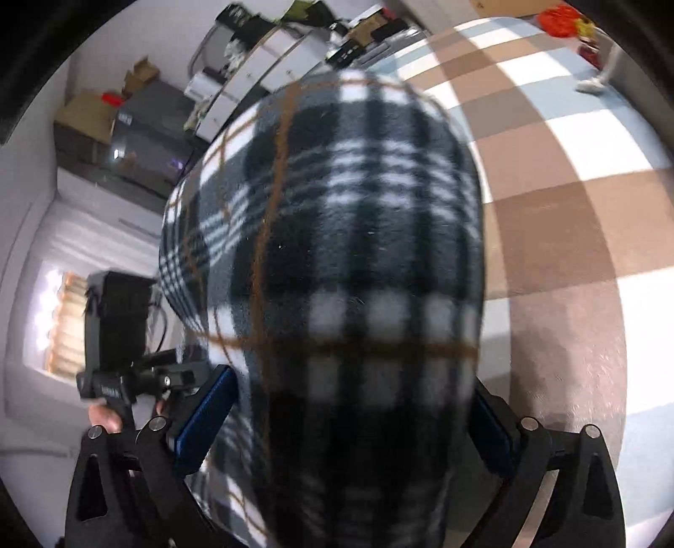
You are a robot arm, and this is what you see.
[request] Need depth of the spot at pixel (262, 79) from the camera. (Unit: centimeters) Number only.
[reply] 95.8
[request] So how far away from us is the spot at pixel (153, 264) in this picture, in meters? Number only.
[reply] 2.334
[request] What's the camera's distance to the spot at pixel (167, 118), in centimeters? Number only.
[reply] 112.1
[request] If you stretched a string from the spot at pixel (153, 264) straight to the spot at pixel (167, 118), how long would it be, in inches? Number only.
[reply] 69.6
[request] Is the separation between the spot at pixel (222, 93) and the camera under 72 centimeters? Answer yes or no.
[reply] No
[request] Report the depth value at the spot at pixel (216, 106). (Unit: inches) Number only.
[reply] 41.6
